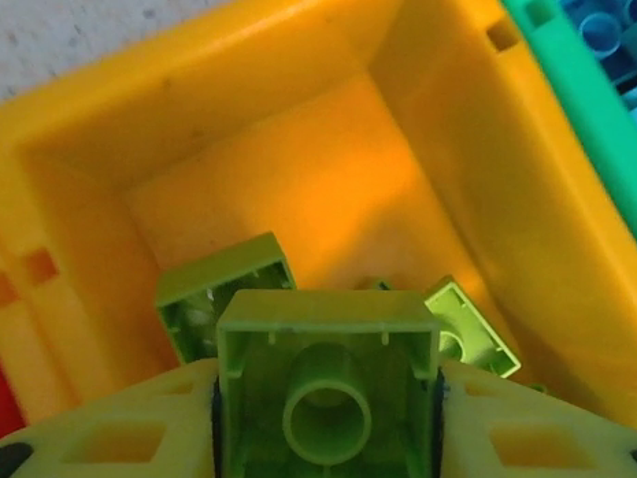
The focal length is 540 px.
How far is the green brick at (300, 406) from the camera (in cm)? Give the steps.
Actual span ≈ 3.0 cm
Endpoints: (222, 406), (437, 406)
Span in the image = 437 − 222 = 215 px
Depth = focal length × actual span / span in the image = 540 × 3.0 / 215 = 7.5 cm
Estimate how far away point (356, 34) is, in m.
0.149
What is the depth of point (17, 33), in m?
0.189
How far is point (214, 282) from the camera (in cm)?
11.9
